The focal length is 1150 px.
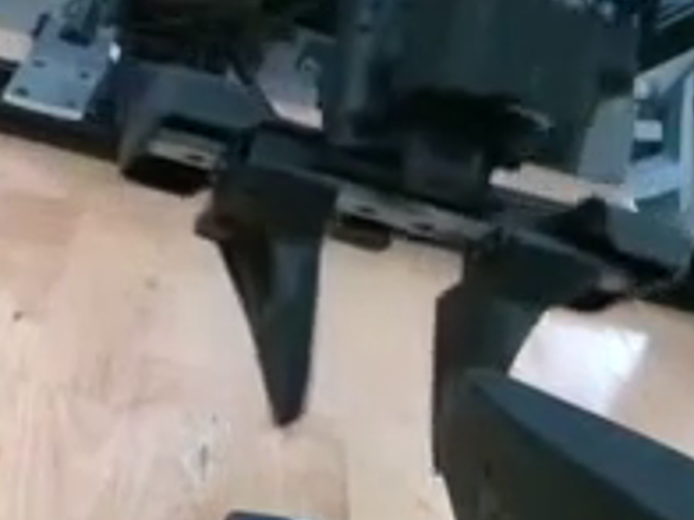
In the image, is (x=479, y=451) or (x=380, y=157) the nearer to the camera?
(x=479, y=451)

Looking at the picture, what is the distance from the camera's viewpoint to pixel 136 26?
68.0 cm

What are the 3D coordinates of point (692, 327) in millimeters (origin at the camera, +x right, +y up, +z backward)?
(192, -38, -731)

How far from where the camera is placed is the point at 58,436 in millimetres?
449

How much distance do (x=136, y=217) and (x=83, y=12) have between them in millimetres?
240

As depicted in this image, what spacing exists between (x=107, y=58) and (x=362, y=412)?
0.341m

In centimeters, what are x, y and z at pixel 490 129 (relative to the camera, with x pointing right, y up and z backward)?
(4.1, 4.1, -37.0)

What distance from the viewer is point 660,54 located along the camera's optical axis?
0.679 metres

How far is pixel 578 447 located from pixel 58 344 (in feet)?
1.433

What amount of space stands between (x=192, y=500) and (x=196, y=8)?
331mm

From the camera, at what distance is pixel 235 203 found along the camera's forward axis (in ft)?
1.175

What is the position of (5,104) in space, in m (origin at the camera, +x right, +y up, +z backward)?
(-0.205, 0.094, -0.663)

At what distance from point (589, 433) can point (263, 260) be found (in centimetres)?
27.7

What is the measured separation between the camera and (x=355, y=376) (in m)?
0.562

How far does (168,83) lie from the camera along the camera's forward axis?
0.344m

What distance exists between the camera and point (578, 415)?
0.100 metres

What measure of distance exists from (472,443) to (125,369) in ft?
1.360

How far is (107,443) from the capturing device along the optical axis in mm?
458

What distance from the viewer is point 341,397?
0.544 m
